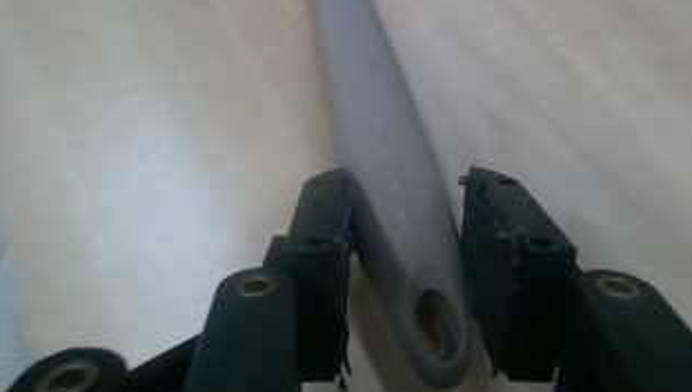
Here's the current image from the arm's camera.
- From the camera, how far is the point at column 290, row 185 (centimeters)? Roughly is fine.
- Estimated at 13 centimetres.
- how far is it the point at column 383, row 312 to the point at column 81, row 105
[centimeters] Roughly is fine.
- Roughly 11 centimetres in a straight line.
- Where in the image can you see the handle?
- column 368, row 90
